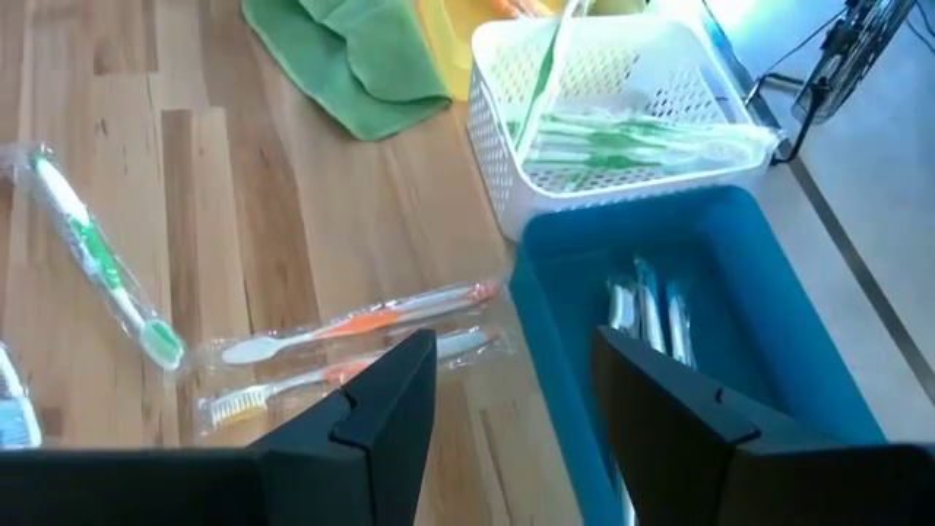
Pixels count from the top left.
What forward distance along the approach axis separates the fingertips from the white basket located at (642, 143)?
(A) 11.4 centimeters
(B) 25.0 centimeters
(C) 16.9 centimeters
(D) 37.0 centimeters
(B) 25.0 centimeters
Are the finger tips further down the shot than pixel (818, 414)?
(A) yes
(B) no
(B) no
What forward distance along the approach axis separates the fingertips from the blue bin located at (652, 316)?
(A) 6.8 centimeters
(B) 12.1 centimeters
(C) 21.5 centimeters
(C) 21.5 centimeters
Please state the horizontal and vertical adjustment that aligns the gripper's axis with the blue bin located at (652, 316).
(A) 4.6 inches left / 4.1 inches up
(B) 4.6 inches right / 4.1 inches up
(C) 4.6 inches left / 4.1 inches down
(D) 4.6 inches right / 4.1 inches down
(D) 4.6 inches right / 4.1 inches down
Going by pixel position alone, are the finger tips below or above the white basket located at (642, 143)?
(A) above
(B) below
(B) below
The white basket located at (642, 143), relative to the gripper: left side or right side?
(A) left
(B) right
(B) right
